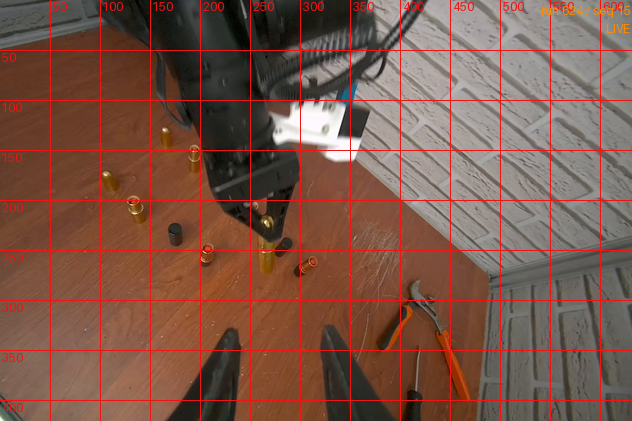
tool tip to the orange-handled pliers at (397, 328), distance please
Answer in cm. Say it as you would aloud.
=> Forty-four centimetres
